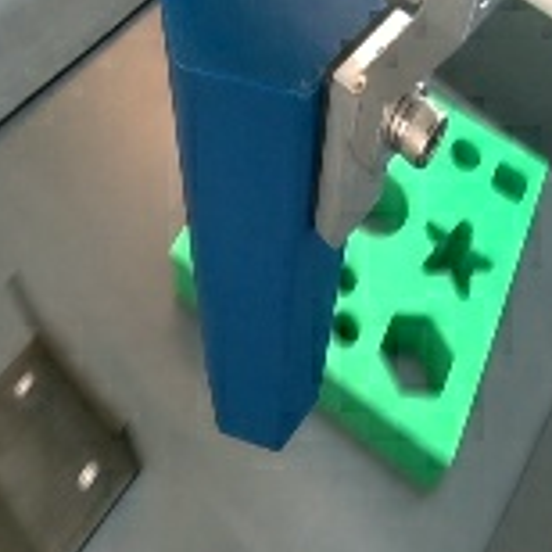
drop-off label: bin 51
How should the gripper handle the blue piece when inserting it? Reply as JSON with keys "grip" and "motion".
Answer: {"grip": "firm on the flat sides so it can't twist", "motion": "align the edges with the matching hole, then lower slowly and straight"}
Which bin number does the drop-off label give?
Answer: The label gives bin 51.
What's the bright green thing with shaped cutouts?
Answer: It's a shape-sorting board with holes for pegs.
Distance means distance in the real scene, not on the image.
If I drew a straight line from pixel (424, 442) to pixel (166, 453), how long would it be? Roughly is fine.
Answer: 0.18 m.
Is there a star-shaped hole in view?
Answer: Yes, there's a star-shaped hole in view.
